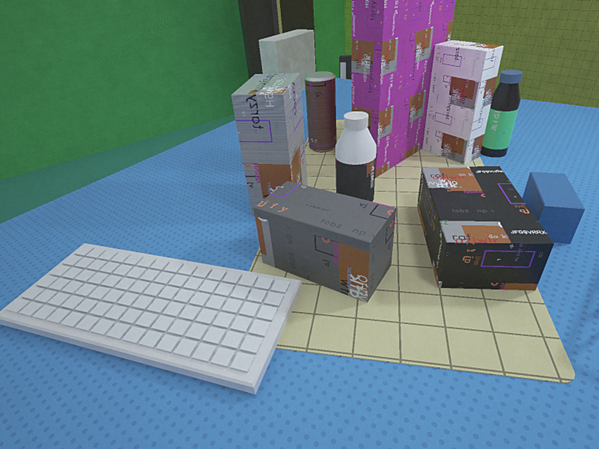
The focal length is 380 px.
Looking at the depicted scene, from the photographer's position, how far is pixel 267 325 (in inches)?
13.99

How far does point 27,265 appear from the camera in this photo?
1.608 ft

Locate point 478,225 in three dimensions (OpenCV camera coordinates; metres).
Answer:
(0.182, 0.001, 0.383)

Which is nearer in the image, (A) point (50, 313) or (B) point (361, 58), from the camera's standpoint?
(A) point (50, 313)

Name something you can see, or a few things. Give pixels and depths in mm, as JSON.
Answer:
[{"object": "block", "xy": [554, 204], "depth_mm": 427}, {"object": "box", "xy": [326, 238], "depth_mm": 373}, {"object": "bottle", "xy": [356, 158], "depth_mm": 473}]

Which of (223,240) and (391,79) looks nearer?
(223,240)

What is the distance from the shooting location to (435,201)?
0.42m

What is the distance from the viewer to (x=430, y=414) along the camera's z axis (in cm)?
29.5

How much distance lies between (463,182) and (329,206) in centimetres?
17.6

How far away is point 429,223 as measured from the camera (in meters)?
0.45

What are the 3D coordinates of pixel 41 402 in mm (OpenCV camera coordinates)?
(-224, 155, 328)

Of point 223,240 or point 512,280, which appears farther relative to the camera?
point 223,240

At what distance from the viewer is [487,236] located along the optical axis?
14.50 inches

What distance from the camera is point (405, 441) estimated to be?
0.28 m

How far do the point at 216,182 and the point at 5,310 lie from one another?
33.8 centimetres

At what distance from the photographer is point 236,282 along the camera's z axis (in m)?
0.41

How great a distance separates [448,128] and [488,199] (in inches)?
9.44

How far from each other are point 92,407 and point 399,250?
0.35 meters
